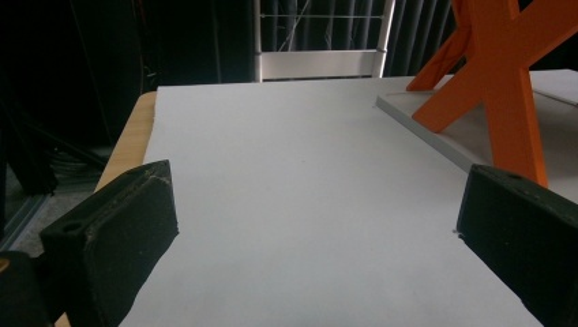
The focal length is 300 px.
### Which is nearer in depth, the spot at (87, 47) or the spot at (432, 19)?
It looks like the spot at (87, 47) is nearer.

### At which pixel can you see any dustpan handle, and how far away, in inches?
I don't see any dustpan handle in this image.

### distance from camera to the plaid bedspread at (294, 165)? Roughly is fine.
I don't see the plaid bedspread anywhere in the frame.

### In the actual world, the spot at (506, 56) is how far from the spot at (424, 29)? Roughly is fine.
Estimated: 85 inches.

### Give a pixel on an orange rack leg, and its distance along the optical axis in inches.
(500, 87), 8 inches

